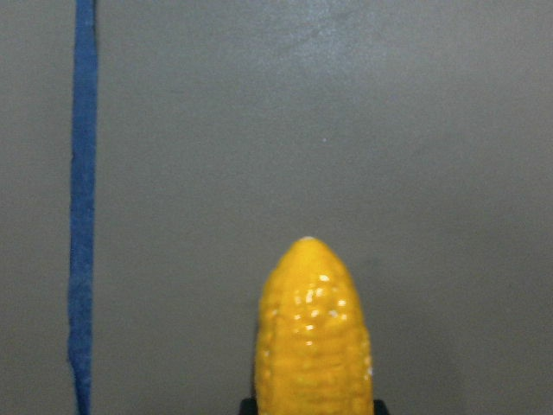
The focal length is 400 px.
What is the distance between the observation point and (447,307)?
0.163 meters

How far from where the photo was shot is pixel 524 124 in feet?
0.534

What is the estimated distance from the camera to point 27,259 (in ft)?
0.529

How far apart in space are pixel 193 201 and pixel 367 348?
0.086 metres

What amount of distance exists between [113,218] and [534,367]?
18.2 cm

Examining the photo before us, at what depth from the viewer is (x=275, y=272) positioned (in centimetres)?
14.0

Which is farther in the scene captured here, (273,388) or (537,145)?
(537,145)

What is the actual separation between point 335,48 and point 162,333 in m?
0.135

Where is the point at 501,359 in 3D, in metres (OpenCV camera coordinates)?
(0.092, 0.063, 0.163)

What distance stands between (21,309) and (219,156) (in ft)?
0.333

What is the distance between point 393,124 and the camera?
16.2cm

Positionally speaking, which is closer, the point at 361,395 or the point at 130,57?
the point at 361,395

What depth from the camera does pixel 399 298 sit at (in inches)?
6.39

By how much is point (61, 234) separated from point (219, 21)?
4.22 inches

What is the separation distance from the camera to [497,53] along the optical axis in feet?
0.533

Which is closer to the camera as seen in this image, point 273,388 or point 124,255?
point 273,388

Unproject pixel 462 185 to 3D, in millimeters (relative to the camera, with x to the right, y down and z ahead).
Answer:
(75, -8, 162)

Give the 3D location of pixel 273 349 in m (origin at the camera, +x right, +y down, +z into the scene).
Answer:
(-0.001, 0.045, 0.125)

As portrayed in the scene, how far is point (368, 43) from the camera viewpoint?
16.2cm

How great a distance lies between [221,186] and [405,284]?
0.278 ft

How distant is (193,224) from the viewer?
0.162 meters
